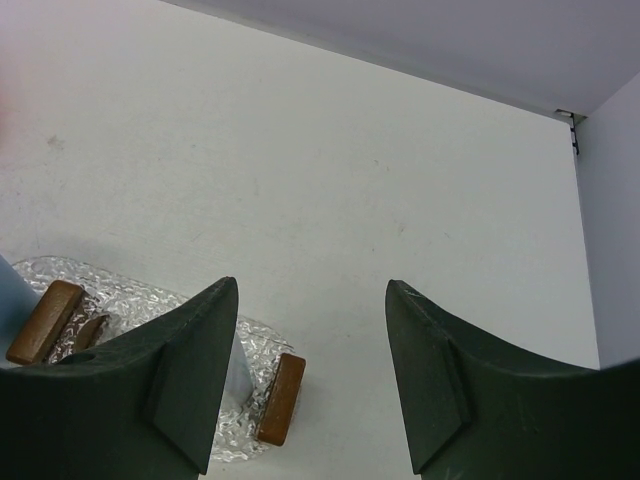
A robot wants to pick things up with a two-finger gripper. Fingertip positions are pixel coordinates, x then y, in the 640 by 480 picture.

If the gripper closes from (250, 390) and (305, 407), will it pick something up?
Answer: Yes

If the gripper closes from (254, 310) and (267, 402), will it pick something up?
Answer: No

